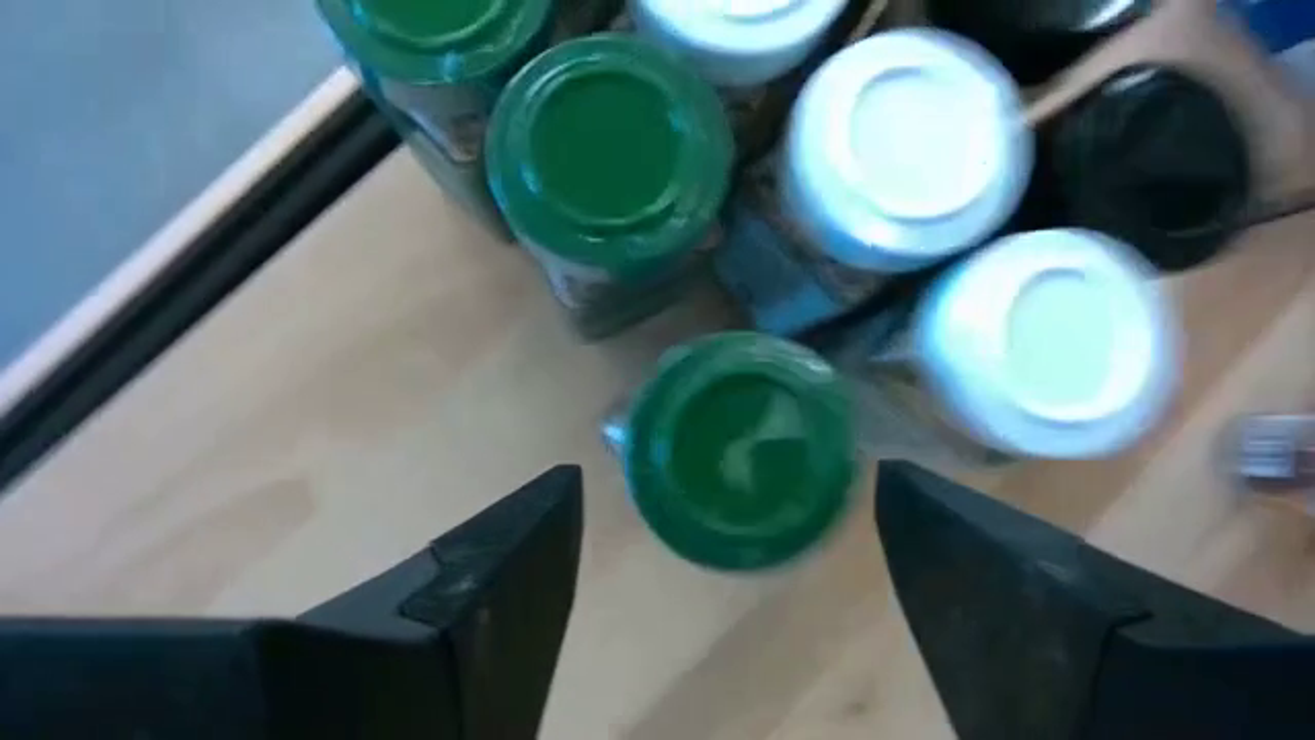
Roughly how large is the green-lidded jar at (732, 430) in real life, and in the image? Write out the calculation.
Real size: about 4.2 cm
Opposite edges: (704, 338), (775, 564)
Size in pixels = sqrt((775 - 704)^2 + (564 - 338)^2) = 237 px
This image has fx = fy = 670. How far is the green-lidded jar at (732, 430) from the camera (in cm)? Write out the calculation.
Depth = focal length * real size / size in pixels = 670 * 4.2 / 237 = 11.9 cm
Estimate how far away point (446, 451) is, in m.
0.223
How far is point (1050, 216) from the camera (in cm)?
13.8
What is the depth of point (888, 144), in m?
0.126
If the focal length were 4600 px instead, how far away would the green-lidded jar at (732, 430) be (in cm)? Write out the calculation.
Depth = focal length * real size / size in pixels = 4600 * 4.2 / 237 = 81.5 cm
